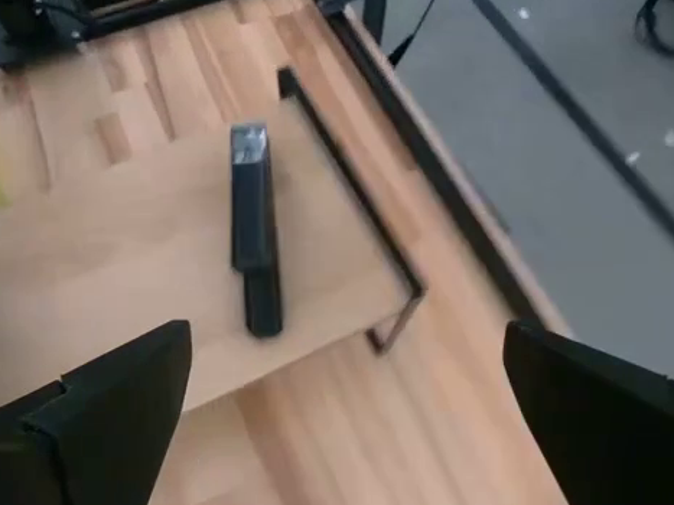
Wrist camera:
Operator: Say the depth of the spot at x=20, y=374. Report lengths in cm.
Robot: 27.8 cm, roughly.
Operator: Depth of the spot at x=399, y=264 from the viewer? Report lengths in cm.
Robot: That's 31.3 cm.
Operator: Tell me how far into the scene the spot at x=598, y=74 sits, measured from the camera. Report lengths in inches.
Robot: Depth: 71.3 in.
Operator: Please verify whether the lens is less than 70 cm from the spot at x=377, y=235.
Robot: yep
